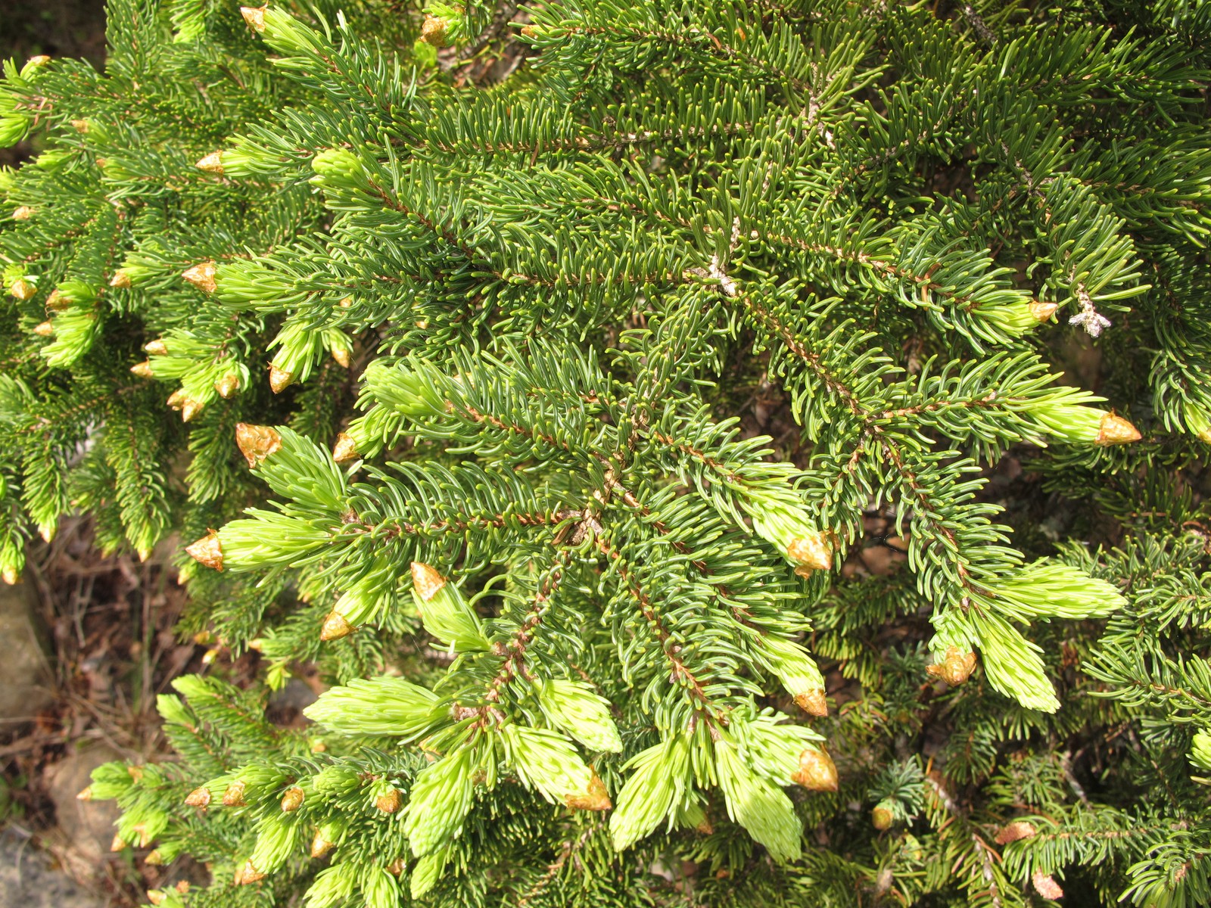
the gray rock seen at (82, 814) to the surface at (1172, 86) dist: 570 millimetres
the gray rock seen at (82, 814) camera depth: 448 millimetres
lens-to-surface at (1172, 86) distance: 187 millimetres
